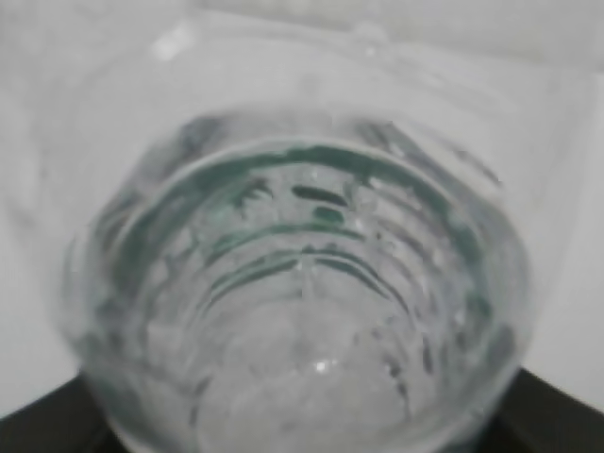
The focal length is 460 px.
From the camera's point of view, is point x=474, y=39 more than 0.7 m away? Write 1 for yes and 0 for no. 0
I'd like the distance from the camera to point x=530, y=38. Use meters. 0.364 m from the camera.
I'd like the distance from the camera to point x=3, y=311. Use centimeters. Estimated at 20.4 cm.
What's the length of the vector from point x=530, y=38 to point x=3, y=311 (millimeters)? approx 391 mm
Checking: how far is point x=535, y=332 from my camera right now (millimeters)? It's 196 mm away.
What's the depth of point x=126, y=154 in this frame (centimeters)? That's 25.8 cm.
